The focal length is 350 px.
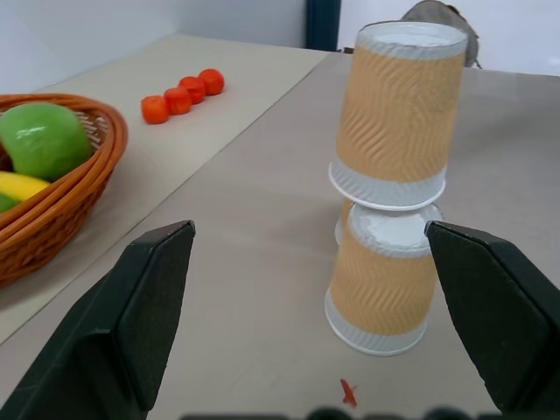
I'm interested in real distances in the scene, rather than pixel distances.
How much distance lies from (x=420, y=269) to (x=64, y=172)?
303 millimetres

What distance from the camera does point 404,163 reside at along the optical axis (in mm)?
164

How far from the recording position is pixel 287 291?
0.820ft

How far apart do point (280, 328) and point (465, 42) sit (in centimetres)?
18.9

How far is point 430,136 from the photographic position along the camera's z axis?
15.7cm

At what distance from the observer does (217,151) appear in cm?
40.5

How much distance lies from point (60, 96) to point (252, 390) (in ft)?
1.18

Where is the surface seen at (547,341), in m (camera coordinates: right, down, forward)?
(0.046, 0.022, 0.058)

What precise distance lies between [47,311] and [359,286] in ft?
0.71

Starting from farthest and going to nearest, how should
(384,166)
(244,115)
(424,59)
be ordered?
(244,115)
(384,166)
(424,59)

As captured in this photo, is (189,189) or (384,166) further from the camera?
(189,189)

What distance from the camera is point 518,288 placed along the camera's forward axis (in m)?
0.06

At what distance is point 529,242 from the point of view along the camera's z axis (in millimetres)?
276

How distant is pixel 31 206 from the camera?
22.3cm

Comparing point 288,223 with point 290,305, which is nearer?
point 290,305

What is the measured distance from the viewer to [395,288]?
0.590 ft

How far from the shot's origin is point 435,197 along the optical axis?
7.05 inches

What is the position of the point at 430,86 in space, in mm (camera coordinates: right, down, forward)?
(64, -54, 145)

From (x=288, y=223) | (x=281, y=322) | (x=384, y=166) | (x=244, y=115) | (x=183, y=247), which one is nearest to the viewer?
(x=183, y=247)

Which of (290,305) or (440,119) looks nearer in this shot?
(440,119)

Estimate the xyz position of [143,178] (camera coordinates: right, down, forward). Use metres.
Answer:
(-0.147, -0.036, 0.367)

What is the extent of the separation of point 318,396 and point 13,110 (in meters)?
0.34

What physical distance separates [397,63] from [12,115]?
1.039 feet
